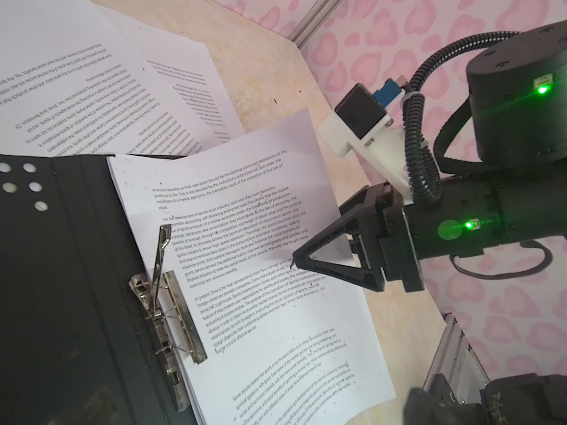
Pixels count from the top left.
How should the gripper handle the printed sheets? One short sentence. Pinch them lightly by the edge so they don't crease or tear.
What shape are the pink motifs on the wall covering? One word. Hearts
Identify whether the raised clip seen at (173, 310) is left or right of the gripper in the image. Left.
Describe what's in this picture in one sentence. A black robot gripper reaches over printed pages held in an open black binder, with more loose sheets on the table and a pink patterned backdrop behind.
